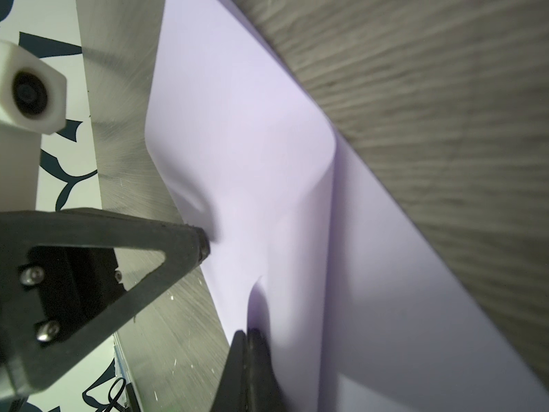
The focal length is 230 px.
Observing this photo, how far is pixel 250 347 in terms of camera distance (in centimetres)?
7.9

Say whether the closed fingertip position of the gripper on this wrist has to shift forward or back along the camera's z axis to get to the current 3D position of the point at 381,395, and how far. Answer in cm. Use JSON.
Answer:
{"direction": "back", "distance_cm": 3.3}

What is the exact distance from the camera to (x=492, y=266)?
4.3 cm

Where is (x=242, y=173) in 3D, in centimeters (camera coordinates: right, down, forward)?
(-1.1, -1.1, 7.9)

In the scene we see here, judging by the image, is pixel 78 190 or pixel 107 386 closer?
pixel 78 190

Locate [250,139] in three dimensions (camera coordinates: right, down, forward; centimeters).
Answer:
(-0.8, -2.0, 7.2)

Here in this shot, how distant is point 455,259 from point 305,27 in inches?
2.38

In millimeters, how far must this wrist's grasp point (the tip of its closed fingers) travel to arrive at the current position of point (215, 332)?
39

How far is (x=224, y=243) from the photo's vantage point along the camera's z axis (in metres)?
0.104

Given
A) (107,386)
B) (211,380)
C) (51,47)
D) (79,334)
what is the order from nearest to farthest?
1. (79,334)
2. (211,380)
3. (51,47)
4. (107,386)

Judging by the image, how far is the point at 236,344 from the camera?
0.079m

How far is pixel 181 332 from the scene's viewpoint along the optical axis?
16.4 cm

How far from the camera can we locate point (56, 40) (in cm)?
42.0

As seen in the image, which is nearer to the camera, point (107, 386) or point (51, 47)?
point (51, 47)

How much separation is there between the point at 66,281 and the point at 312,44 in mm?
122

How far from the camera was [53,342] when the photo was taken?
81 mm

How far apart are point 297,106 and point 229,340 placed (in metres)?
0.104

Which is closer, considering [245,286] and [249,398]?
[249,398]

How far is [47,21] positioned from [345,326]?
0.687m

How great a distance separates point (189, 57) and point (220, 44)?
0.083 feet

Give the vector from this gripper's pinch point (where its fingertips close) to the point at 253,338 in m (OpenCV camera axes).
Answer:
(0.003, -0.006, -0.010)

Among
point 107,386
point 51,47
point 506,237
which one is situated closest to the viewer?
point 506,237

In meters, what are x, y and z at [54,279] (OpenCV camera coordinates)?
(-0.089, 0.028, 0.084)

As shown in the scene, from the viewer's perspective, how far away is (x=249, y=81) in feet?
0.229

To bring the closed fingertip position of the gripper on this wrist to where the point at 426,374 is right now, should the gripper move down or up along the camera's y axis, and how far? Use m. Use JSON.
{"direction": "up", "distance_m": 0.018}

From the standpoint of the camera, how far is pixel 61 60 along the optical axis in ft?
1.406

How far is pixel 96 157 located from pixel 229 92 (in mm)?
475
